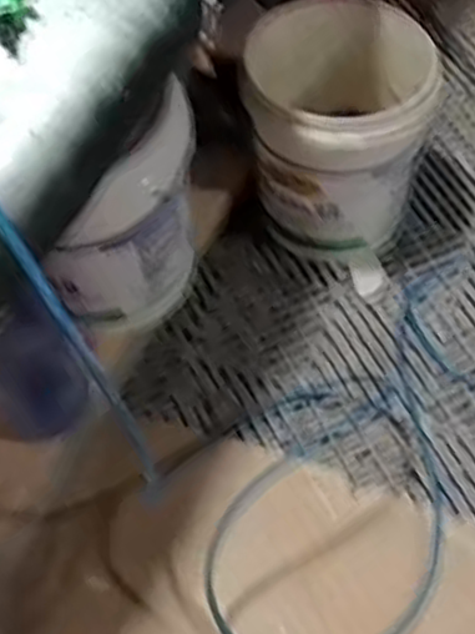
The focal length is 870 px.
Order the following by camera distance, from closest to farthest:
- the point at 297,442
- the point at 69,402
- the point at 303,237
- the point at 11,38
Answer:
the point at 11,38
the point at 69,402
the point at 297,442
the point at 303,237

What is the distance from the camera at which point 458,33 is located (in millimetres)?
1910

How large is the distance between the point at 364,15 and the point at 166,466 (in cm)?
78.2

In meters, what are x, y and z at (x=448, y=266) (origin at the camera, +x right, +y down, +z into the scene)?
(0.373, -0.089, 1.516)

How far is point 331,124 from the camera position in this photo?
4.043 feet

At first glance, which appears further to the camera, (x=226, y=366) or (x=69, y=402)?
(x=226, y=366)

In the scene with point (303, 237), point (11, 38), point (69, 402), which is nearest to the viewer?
point (11, 38)

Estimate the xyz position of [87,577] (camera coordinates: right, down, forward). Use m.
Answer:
(-0.201, 0.350, 1.209)

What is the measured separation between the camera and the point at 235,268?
4.976 feet

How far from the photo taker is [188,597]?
118.7 centimetres

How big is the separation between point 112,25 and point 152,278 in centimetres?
42.1

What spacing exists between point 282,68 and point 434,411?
616 mm

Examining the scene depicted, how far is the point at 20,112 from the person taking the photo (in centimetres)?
77.5

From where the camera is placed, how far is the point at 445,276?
1504 millimetres

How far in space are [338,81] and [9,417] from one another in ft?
2.524

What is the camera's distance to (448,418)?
4.437ft

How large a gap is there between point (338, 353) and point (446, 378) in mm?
180

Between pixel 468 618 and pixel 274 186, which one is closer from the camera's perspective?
pixel 468 618

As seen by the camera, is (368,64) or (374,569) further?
(368,64)

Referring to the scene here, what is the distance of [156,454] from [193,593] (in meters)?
0.212

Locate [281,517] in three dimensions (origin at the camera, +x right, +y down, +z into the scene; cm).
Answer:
(6.3, 28.3, 124.6)

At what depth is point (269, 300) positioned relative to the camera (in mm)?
1492

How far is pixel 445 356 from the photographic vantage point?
1.419 meters
